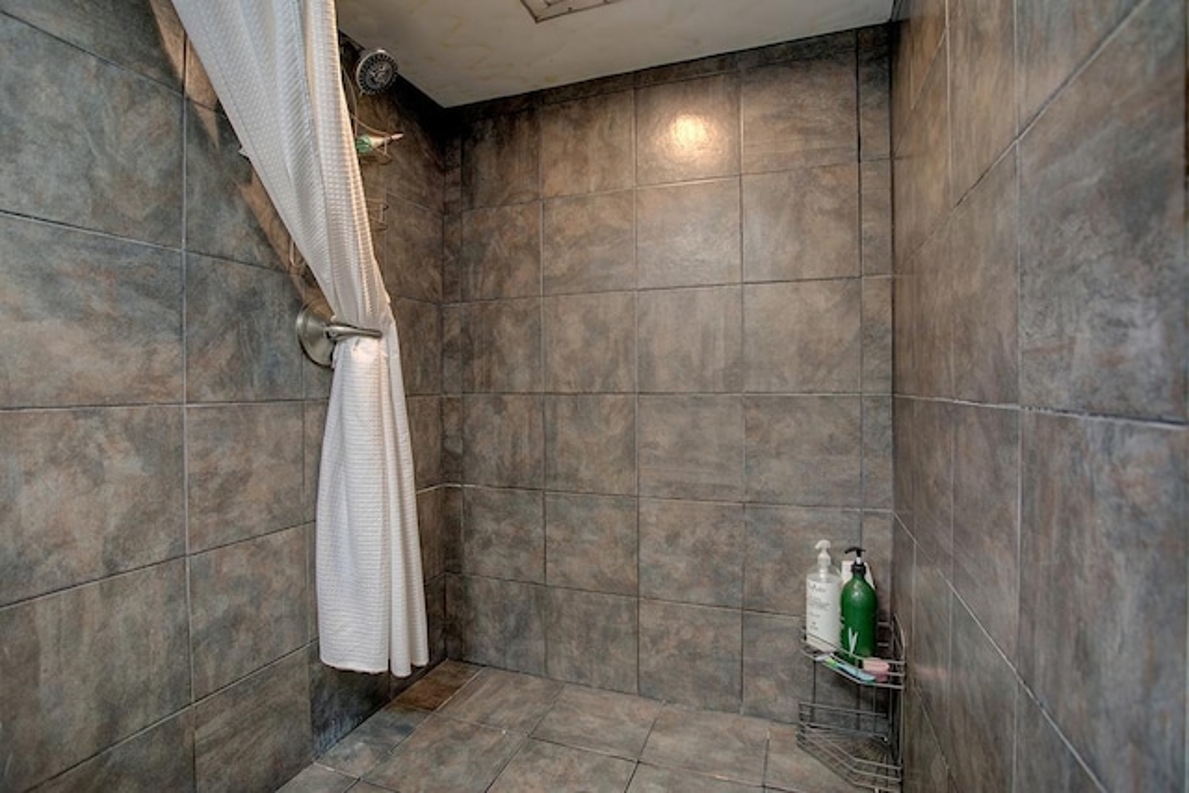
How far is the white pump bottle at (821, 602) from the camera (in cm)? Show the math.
Edges: (824, 538), (823, 651)
Actual size ~ 30.6 cm
Size in pixels = sqrt((824 - 823)**2 + (651 - 538)**2) = 113 px
Focal length ~ 520 px
Distance = focal length * actual size / size in pixels = 520 * 30.6 / 113 = 140.8 cm
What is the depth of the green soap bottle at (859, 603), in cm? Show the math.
Edges: (859, 546), (859, 659)
Actual size ~ 29.0 cm
Size in pixels = 659 - 546 = 113 px
Distance = focal length * actual size / size in pixels = 520 * 29.0 / 113 = 133.5 cm
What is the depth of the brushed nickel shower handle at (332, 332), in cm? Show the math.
Edges: (299, 309), (381, 338)
Actual size ~ 22.8 cm
Size in pixels = sqrt((381 - 299)**2 + (338 - 309)**2) = 87 px
Distance = focal length * actual size / size in pixels = 520 * 22.8 / 87 = 136.3 cm
